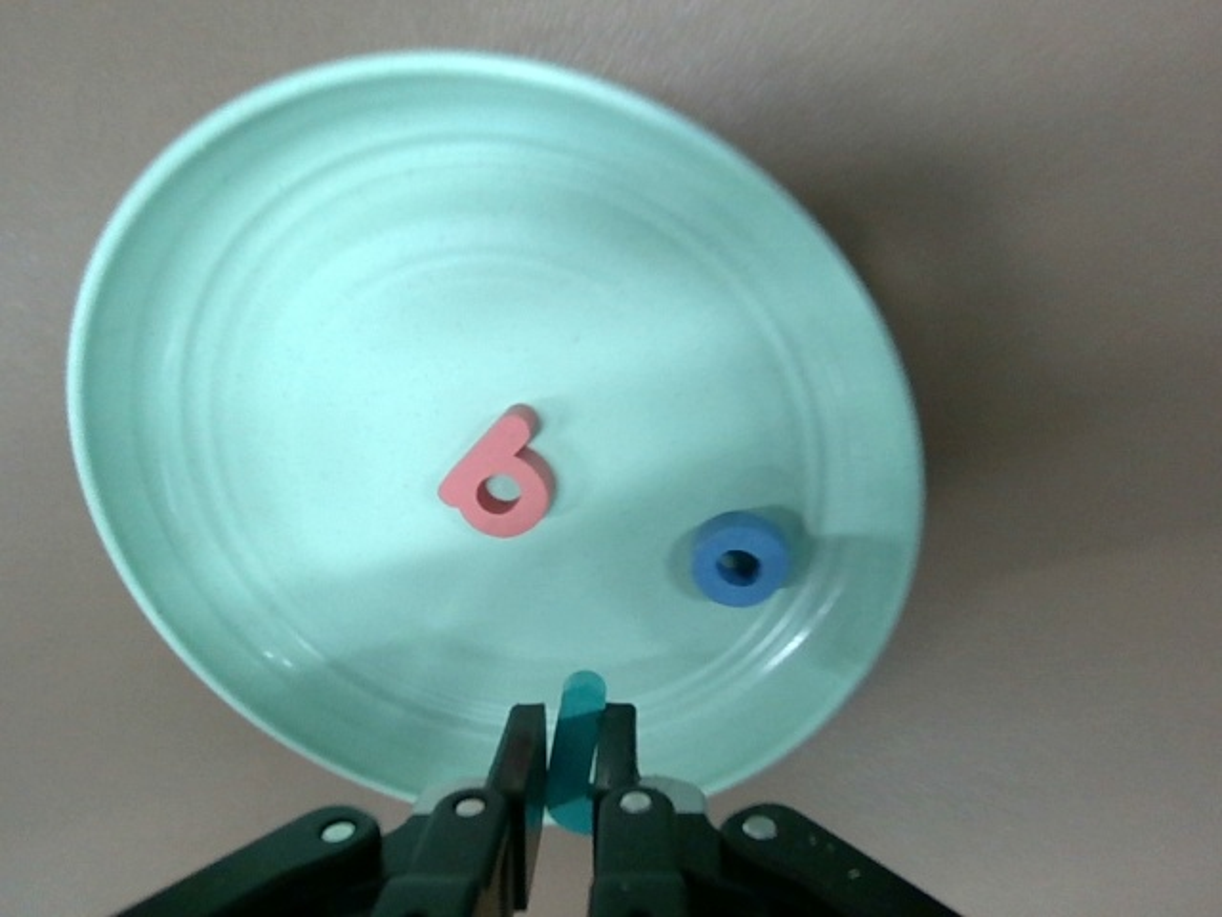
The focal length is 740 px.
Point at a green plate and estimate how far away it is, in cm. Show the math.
Position in the image: (384, 287)
Opposite edges: (72, 437), (913, 414)
Size in pixels = sqrt((913 - 72)^2 + (437 - 414)^2) = 841 px
Physical size: about 18.7 cm
Distance = focal length * physical size / size in pixels = 740 * 18.7 / 841 = 16.5 cm
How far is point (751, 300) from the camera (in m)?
0.155
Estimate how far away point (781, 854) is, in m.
0.103
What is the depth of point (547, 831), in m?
0.254
